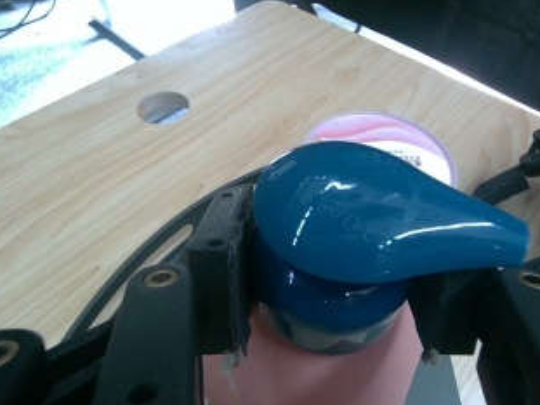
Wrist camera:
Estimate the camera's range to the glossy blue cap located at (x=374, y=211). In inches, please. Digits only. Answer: 3.0
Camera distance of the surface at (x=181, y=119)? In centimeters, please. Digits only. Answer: 36.4
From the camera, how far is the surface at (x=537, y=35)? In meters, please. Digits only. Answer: 0.977
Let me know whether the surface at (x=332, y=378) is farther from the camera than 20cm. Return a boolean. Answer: False
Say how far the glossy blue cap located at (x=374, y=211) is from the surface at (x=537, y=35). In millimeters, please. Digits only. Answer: 1231
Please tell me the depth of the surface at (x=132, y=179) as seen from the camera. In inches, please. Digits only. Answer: 12.5
